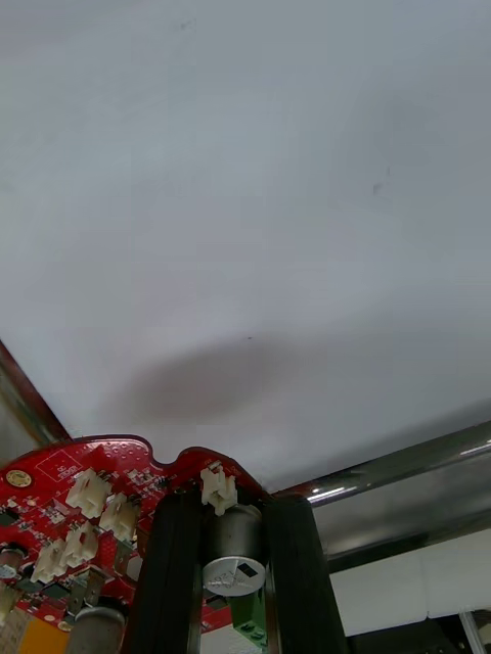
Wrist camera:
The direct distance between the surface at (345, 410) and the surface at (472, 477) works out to six centimetres.
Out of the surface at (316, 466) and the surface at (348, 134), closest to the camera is the surface at (348, 134).
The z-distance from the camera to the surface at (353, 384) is sixteen centimetres.
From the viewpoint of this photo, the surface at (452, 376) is sixteen centimetres away.
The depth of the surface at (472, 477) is seventeen centimetres.
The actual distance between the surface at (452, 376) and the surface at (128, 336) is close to thirteen centimetres.
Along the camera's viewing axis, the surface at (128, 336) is fifteen centimetres out.
